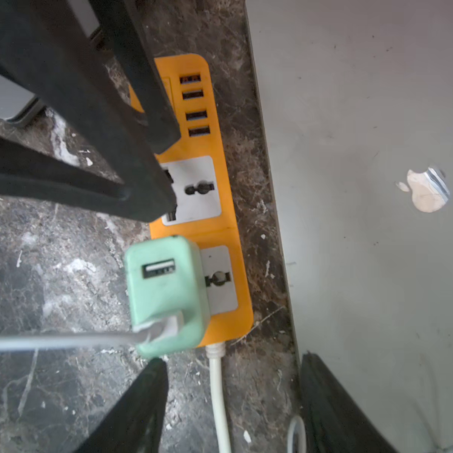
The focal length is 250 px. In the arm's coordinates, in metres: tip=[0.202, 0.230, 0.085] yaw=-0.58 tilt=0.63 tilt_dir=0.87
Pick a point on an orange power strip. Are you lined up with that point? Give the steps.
Orange power strip: at (226, 325)
Where the gripper would land if lowered straight down: (227, 337)
Error right in the picture: about -0.001 m
Error up in the picture: about 0.007 m
Picture right, in the arm's axes = (cos(yaw), sin(yaw)) = (cos(-0.58), sin(-0.58)) = (0.836, -0.548)
Picture up, in the arm's axes = (-sin(yaw), cos(yaw)) = (0.548, 0.836)
Move = error right * picture right + error up * picture up = -0.001 * (0.836, -0.548) + 0.007 * (0.548, 0.836) = (0.003, 0.006) m
New position = tip + move = (0.202, 0.230) + (0.003, 0.006) = (0.205, 0.236) m
Length of the move = sqrt(0.003^2 + 0.006^2) = 0.007 m
Lined up (within 0.02 m)? 0.007 < 0.02, so yes
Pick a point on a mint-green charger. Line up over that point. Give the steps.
Mint-green charger: at (165, 289)
Where the gripper would land if lowered straight down: (227, 337)
Error right in the picture: about -0.027 m
Error up in the picture: about 0.028 m
Picture right, in the arm's axes = (cos(yaw), sin(yaw)) = (cos(-0.58), sin(-0.58)) = (0.836, -0.548)
Picture up, in the arm's axes = (-sin(yaw), cos(yaw)) = (0.548, 0.836)
Move = error right * picture right + error up * picture up = -0.027 * (0.836, -0.548) + 0.028 * (0.548, 0.836) = (-0.007, 0.038) m
New position = tip + move = (0.202, 0.230) + (-0.007, 0.038) = (0.195, 0.268) m
Length of the move = sqrt((-0.007)^2 + 0.038^2) = 0.039 m
Lined up before the move (within 0.02 m)? 0.039 >= 0.02, so no
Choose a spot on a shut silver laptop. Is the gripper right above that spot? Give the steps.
Shut silver laptop: at (422, 274)
Where the gripper would land if lowered straight down: (227, 337)
Error right in the picture: about 0.129 m
Error up in the picture: about 0.033 m
Picture right, in the arm's axes = (cos(yaw), sin(yaw)) = (cos(-0.58), sin(-0.58)) = (0.836, -0.548)
Picture up, in the arm's axes = (-sin(yaw), cos(yaw)) = (0.548, 0.836)
Move = error right * picture right + error up * picture up = 0.129 * (0.836, -0.548) + 0.033 * (0.548, 0.836) = (0.126, -0.043) m
New position = tip + move = (0.202, 0.230) + (0.126, -0.043) = (0.328, 0.187) m
Length of the move = sqrt(0.126^2 + (-0.043)^2) = 0.133 m
Lined up (within 0.02 m)? 0.133 >= 0.02, so no
